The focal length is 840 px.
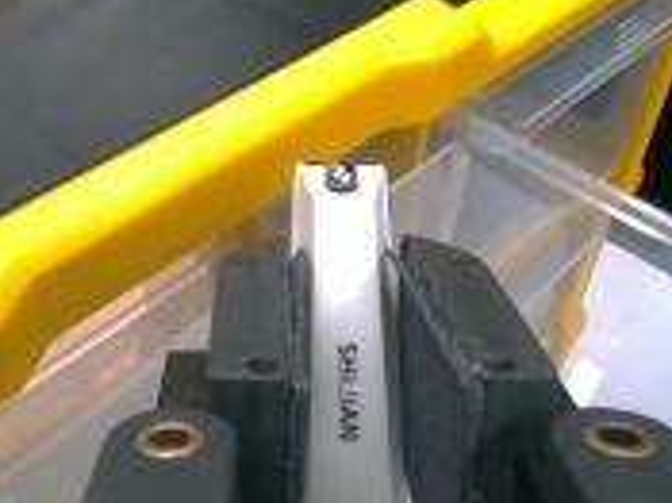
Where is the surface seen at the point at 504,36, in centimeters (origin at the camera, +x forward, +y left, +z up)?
(18.1, -3.5, 4.5)

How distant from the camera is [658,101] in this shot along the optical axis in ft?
0.933

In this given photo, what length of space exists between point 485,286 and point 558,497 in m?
0.028

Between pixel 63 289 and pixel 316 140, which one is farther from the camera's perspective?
pixel 316 140

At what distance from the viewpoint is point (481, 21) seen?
168mm

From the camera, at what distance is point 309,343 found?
93 mm

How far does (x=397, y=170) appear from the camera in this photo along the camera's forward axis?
17.5cm

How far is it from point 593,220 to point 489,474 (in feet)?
0.336

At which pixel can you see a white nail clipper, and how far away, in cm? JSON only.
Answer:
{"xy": [347, 378], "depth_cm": 9.1}

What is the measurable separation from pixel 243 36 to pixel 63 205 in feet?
0.179

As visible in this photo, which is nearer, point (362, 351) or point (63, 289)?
point (362, 351)

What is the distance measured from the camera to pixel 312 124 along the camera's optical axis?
0.146m

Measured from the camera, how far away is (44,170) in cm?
12.3

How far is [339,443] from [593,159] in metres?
0.208

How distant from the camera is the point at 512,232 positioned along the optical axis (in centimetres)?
18.8

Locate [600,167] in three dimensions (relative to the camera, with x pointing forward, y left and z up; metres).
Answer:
(0.285, -0.087, 0.028)

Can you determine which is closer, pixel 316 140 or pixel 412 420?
pixel 412 420

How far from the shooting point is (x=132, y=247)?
0.124 metres
